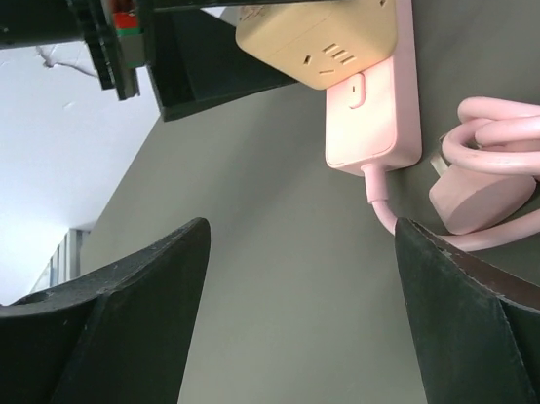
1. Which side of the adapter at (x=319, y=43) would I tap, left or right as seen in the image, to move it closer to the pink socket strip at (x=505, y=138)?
left
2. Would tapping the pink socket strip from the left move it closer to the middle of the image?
no
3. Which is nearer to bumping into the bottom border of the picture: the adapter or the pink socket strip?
the pink socket strip
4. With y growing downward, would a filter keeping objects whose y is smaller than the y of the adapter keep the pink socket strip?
no
